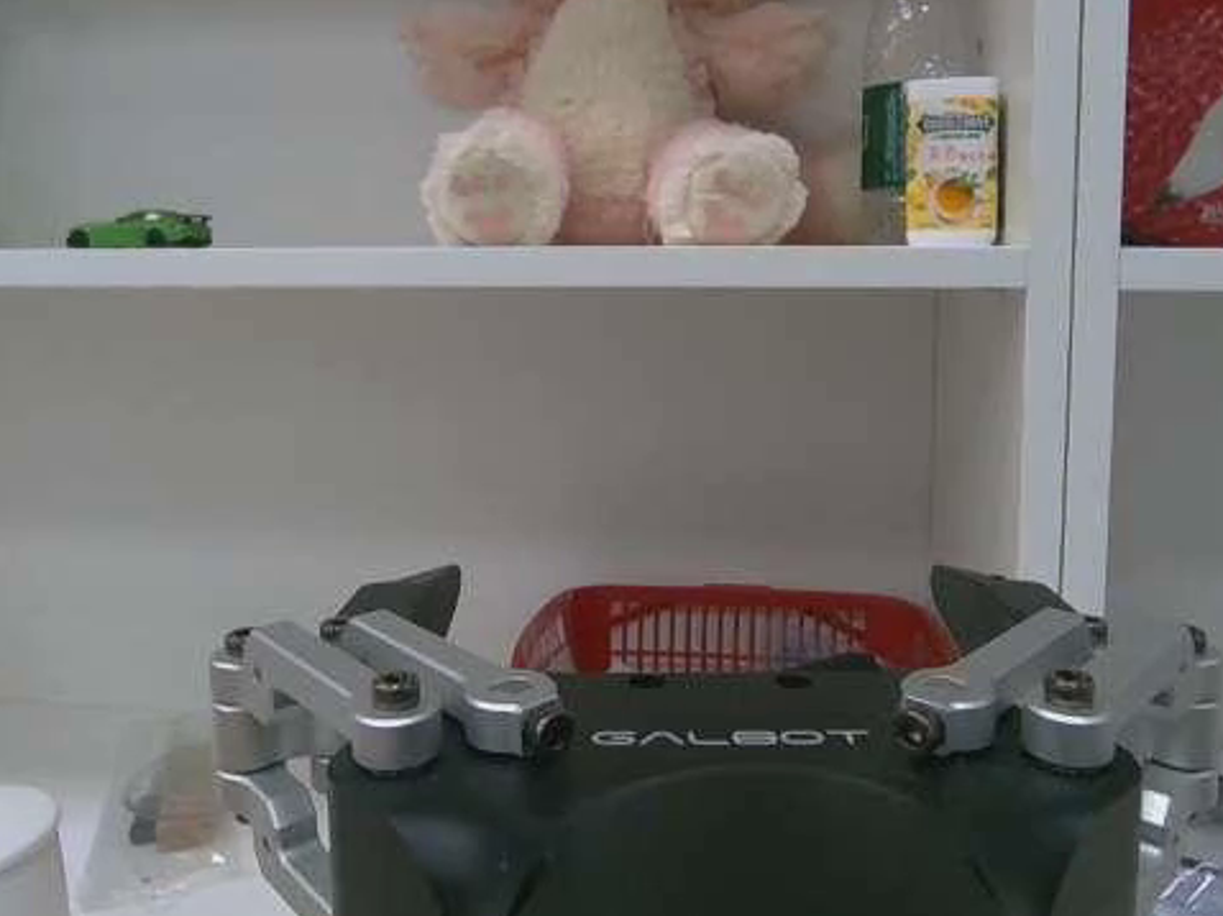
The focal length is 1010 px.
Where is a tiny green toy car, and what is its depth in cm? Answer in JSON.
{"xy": [144, 229], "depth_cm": 57.4}
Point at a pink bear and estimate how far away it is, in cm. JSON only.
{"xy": [612, 44], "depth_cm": 55.9}
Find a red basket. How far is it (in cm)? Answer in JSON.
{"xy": [720, 628], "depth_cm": 69.4}
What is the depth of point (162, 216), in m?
0.581
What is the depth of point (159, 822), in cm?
58.5
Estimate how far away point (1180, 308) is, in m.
0.651
